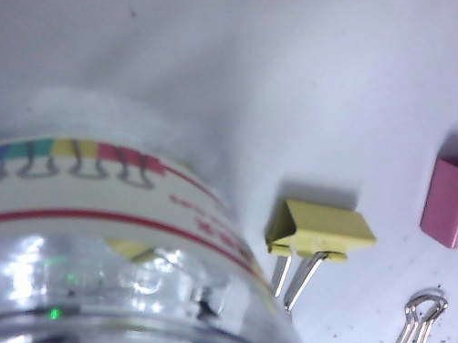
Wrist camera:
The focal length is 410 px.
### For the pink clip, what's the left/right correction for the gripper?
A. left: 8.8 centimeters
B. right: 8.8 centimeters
B

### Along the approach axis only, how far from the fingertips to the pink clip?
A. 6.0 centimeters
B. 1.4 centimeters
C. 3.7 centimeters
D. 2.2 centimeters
C

